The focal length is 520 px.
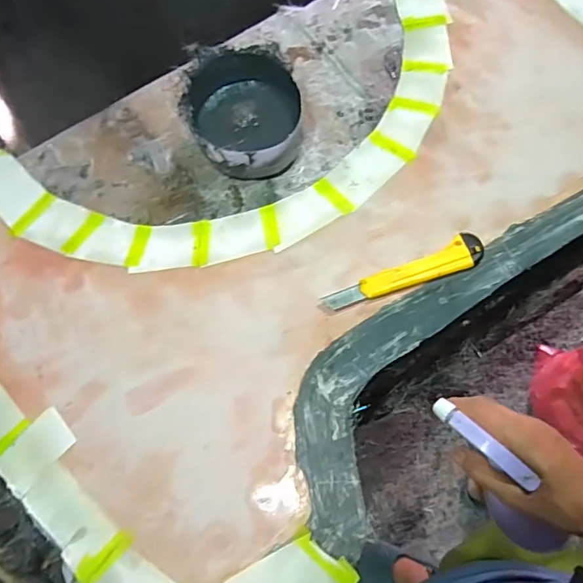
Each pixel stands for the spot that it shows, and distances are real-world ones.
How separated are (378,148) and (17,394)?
480 mm

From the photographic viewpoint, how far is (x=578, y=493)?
1.203 ft

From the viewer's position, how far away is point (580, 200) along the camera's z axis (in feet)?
1.87

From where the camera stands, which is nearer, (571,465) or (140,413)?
(571,465)

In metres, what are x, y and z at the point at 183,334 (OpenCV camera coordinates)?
(-0.113, 0.047, 0.569)

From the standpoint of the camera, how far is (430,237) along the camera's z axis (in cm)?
57.1

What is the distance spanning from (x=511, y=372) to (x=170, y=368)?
3.605 feet

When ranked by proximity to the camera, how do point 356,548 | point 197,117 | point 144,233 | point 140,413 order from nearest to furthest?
point 356,548, point 140,413, point 144,233, point 197,117

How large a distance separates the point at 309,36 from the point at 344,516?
78.3 cm

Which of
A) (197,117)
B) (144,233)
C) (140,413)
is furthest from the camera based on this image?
(197,117)

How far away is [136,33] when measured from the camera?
1427 millimetres

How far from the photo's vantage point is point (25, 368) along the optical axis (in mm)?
578

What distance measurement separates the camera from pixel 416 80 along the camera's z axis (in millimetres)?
652

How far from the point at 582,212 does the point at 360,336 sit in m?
0.30

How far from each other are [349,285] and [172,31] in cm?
119.4

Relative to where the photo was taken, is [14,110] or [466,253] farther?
[14,110]

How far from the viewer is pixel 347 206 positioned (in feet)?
1.97

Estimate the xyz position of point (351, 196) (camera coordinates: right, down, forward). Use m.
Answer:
(0.074, -0.112, 0.608)

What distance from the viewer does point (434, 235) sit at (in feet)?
1.87

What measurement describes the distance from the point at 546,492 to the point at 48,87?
4.844 ft

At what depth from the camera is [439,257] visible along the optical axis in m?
0.56

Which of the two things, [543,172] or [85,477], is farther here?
[543,172]

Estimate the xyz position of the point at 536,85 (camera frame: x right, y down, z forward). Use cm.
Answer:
(30.4, -25.4, 61.1)
